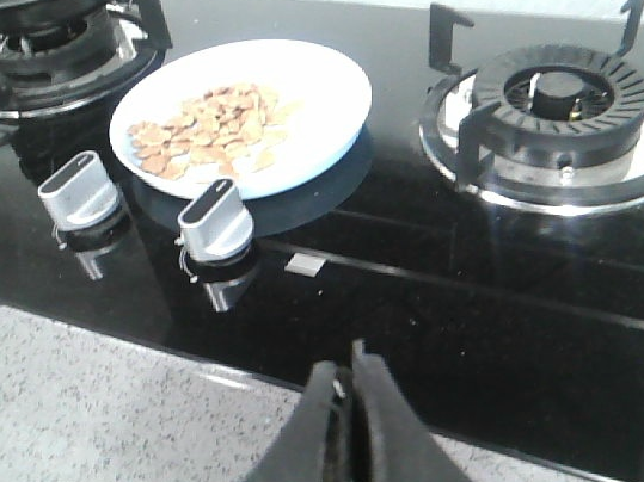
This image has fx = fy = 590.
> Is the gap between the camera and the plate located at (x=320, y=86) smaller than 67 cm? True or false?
true
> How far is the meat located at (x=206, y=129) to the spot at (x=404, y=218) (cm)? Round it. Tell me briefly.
Estimated: 17 cm.
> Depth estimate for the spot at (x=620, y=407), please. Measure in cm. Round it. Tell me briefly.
26 cm from the camera.
